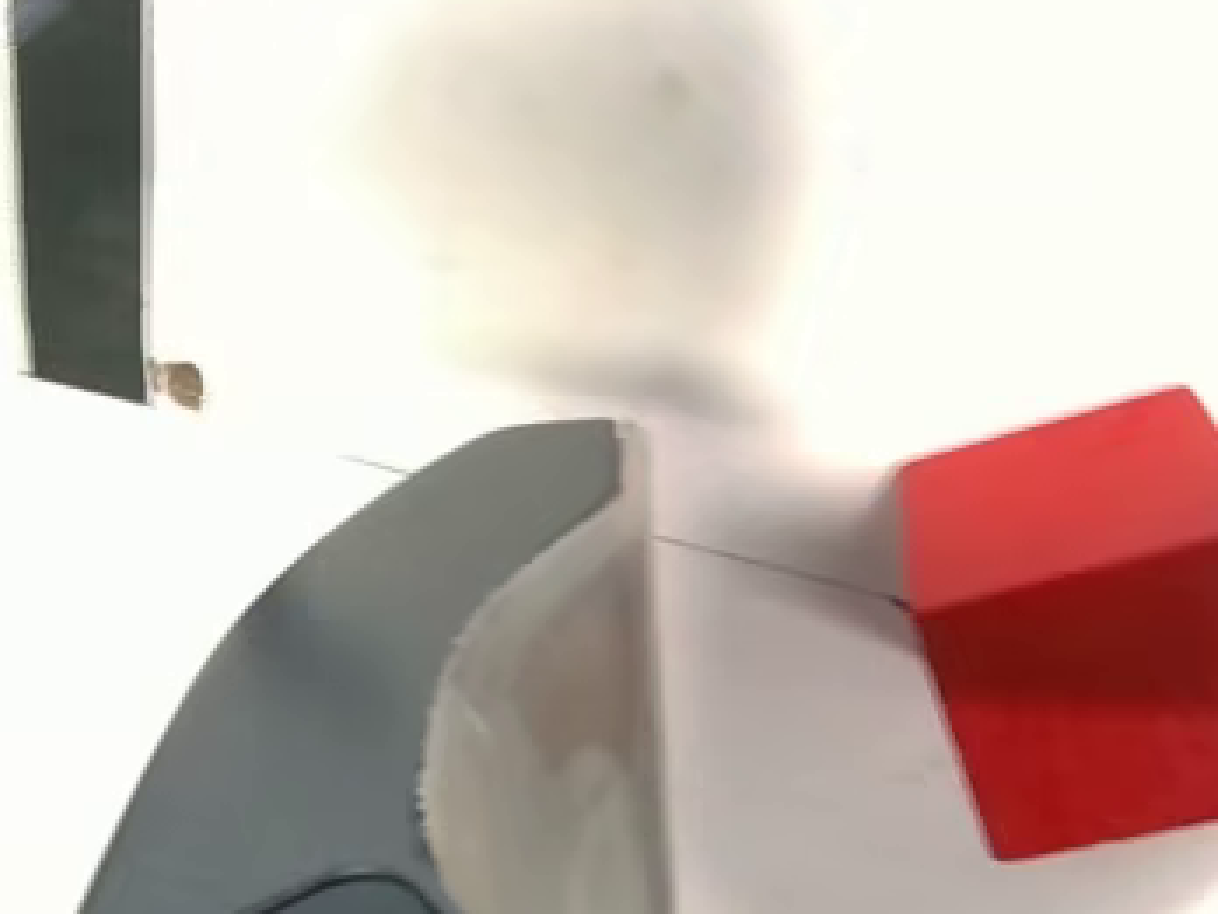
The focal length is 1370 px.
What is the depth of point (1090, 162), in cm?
16.7
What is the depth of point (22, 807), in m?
0.251
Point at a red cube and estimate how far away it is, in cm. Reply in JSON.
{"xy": [1107, 618], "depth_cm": 15.4}
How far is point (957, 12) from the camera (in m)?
0.161
